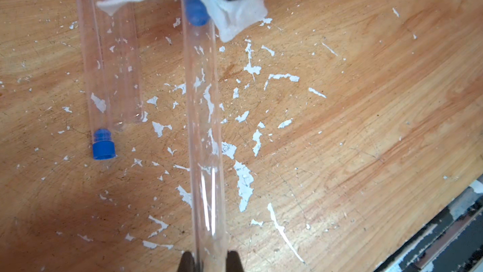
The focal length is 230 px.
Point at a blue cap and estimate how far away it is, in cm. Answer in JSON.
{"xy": [103, 150], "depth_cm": 17.4}
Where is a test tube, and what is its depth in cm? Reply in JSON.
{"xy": [97, 86], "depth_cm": 19.2}
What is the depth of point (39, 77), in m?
0.19
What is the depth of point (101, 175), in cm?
18.1
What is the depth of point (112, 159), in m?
0.18
